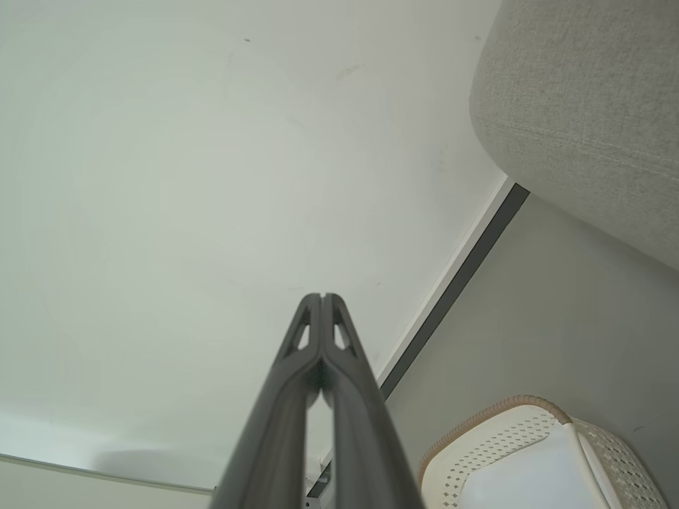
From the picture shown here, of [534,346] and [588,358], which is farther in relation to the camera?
[534,346]

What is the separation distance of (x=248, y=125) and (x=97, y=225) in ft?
1.148

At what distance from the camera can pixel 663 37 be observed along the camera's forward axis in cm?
18.2

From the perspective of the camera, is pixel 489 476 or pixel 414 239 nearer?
pixel 489 476

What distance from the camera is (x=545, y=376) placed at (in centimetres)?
54.9

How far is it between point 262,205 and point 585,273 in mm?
564

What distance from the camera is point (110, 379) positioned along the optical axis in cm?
80.8

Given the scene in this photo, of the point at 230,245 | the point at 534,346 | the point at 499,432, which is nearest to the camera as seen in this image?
the point at 499,432

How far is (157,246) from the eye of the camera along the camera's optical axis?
2.207 feet

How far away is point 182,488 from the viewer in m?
0.844

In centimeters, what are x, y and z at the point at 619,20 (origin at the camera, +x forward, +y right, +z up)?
(20.9, 16.6, 14.0)

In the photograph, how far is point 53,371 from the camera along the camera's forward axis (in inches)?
30.58

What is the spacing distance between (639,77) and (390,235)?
53.7 cm

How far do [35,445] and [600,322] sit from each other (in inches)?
51.24

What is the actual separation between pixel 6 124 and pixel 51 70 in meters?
0.127

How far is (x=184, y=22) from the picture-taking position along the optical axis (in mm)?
522

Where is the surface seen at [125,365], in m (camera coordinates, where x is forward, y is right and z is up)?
(0.794, -0.524, -0.269)

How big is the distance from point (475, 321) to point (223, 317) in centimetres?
55.7

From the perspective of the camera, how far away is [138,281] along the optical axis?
701 millimetres

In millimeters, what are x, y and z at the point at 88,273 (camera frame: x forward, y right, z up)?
(681, -519, -37)

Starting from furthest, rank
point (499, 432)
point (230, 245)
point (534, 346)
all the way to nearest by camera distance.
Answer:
point (230, 245) → point (534, 346) → point (499, 432)

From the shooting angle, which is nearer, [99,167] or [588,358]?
[588,358]

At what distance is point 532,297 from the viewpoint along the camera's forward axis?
62.9 centimetres
